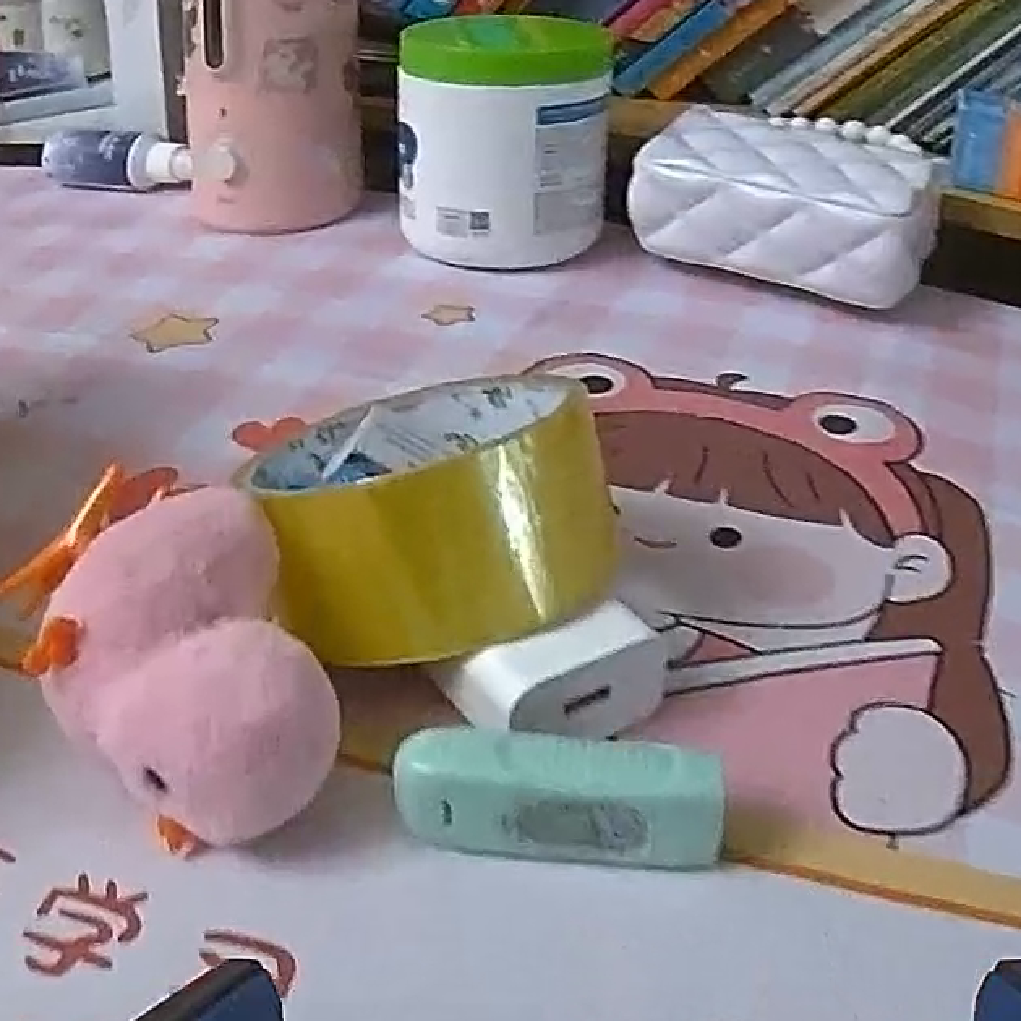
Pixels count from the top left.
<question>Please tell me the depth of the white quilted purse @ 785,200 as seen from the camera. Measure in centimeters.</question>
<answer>Approximately 46.1 centimeters.</answer>
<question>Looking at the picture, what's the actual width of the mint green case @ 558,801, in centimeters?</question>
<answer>Approximately 2.7 centimeters.</answer>
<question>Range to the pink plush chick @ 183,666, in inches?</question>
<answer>Approximately 9.3 inches.</answer>
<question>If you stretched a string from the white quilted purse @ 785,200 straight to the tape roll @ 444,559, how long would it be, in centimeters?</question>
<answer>Approximately 27.9 centimeters.</answer>
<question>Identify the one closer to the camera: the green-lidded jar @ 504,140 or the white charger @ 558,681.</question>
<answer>The white charger.</answer>
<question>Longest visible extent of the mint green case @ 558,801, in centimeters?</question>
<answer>Approximately 7.0 centimeters.</answer>
